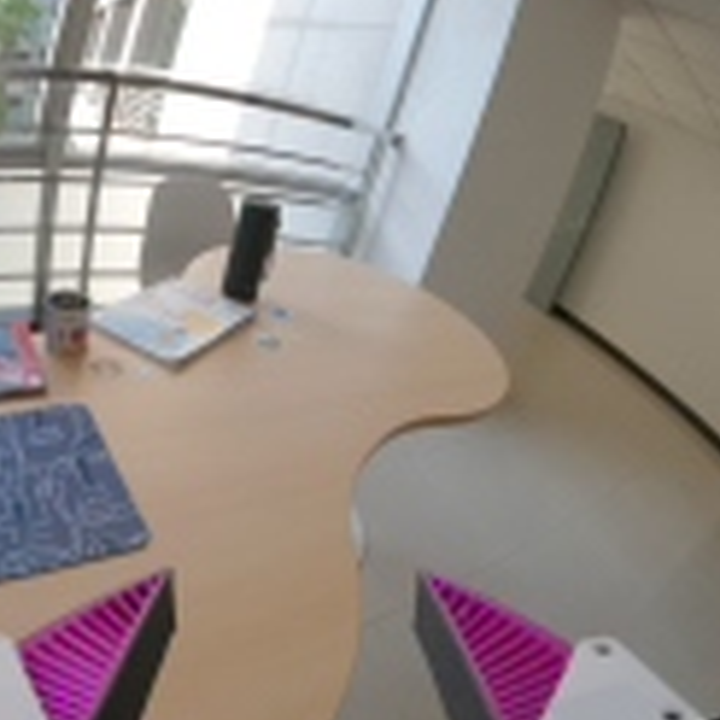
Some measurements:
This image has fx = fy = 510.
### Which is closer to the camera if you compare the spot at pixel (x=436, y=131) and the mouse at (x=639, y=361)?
not in view

### Give a pixel on the light wooden table, and its distance along the optical axis in millimetres.
(x=254, y=471), 636 mm

### Compute the depth of the blue patterned mouse mat in camera coordinates. (Unit: millimetres) Number only.
445

